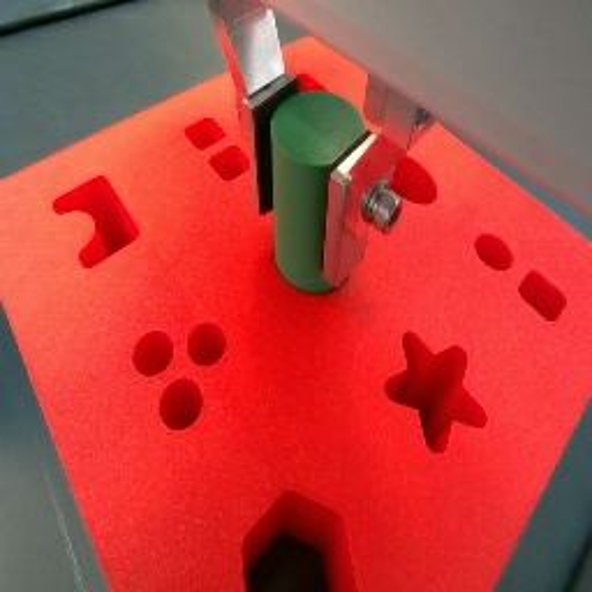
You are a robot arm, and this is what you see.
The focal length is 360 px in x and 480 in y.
[request] In terms of distance to the camera, which is greater: the surface at (52,459) or the surface at (114,38)?
[reply] surface at (114,38)
[request] Range to the surface at (186,269)? Measure in centimetres.
[reply] 16
[request] Depth reading at the surface at (100,61)? Measure in centimetres.
[reply] 32
[request] Depth reading at the surface at (493,447)? Measure in centimetres.
[reply] 12
[request] From the camera, how far is the surface at (271,204)? Measure in centimetres.
[reply] 15
[request] How far from the camera would you say the surface at (172,320) is? Measure in centimetres.
[reply] 15
